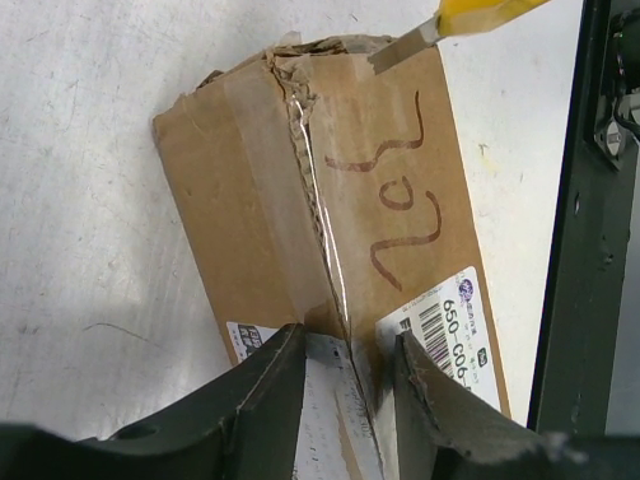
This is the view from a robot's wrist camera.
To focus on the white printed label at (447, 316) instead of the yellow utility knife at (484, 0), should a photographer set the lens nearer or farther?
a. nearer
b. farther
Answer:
b
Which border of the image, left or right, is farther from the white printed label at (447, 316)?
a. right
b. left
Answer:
b
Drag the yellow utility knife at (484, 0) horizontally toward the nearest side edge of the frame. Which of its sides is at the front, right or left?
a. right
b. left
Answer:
a
